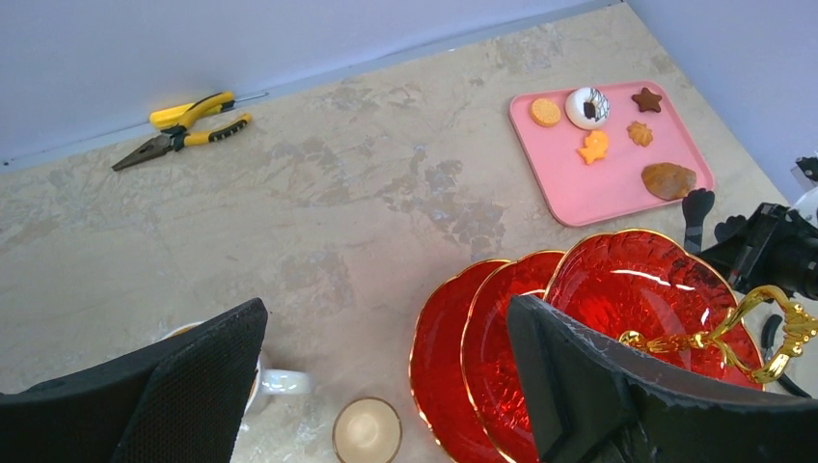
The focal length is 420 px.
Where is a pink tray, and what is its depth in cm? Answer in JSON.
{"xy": [594, 193], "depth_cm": 60.4}
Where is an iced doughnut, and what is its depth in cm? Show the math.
Pixel: (586, 103)
Opposite edges: (565, 108), (609, 108)
Size in the image = 609 - 565 = 44 px
Real size ≈ 6.6 cm
Depth = focal length · real size / size in the image = 420 · 6.6 / 44 = 63.0 cm
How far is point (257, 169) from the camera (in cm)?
50.9
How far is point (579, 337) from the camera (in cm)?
10.1
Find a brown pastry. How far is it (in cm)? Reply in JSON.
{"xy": [668, 178], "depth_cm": 61.4}
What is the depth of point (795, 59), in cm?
64.8
